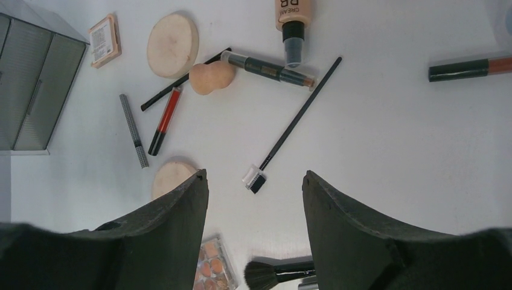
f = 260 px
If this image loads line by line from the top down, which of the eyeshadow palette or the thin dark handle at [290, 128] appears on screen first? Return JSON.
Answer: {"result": "the thin dark handle"}
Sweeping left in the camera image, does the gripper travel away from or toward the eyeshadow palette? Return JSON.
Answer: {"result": "toward"}
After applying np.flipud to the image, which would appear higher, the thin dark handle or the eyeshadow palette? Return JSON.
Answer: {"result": "the eyeshadow palette"}
